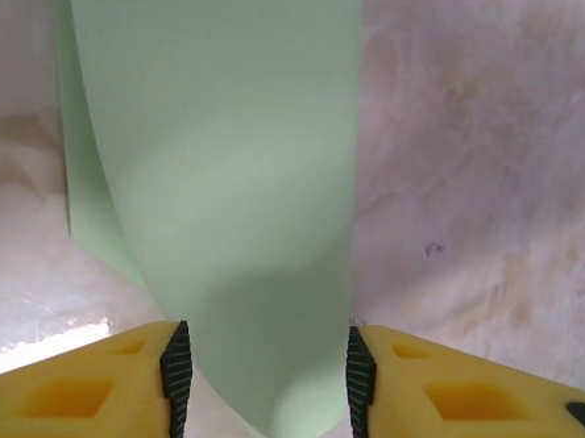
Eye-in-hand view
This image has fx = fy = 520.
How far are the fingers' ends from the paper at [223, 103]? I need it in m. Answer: Around 0.074 m
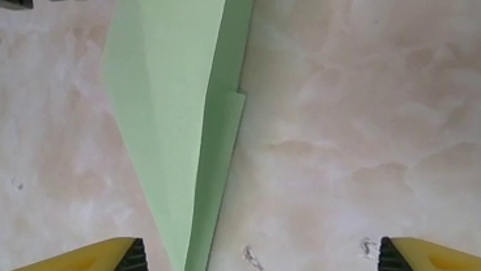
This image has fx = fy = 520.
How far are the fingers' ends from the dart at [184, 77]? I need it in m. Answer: Around 0.113 m
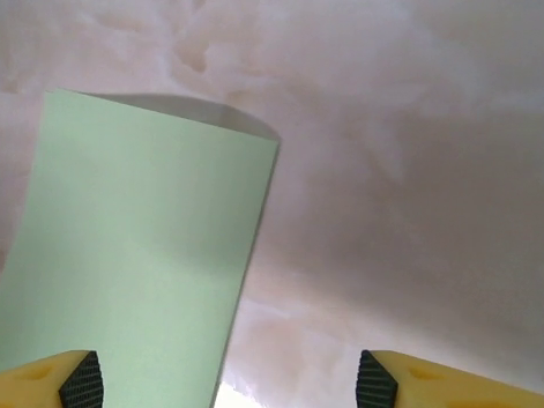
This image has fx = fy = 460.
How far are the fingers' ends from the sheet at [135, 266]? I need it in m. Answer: Around 0.073 m
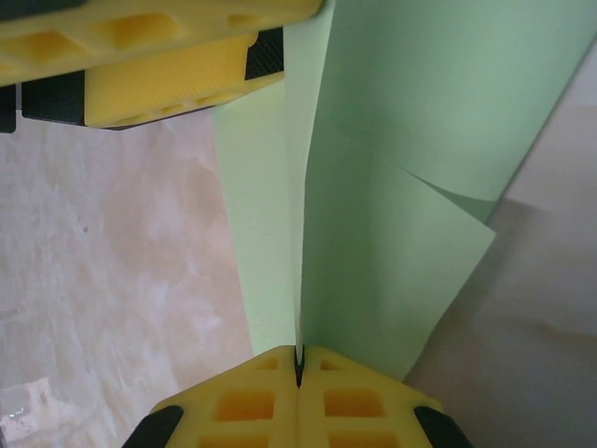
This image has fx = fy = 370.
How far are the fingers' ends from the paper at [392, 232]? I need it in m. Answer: Around 0.041 m
